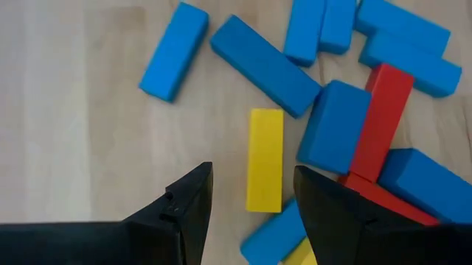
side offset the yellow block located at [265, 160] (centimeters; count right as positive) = 0.9
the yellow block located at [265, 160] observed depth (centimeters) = 17.1
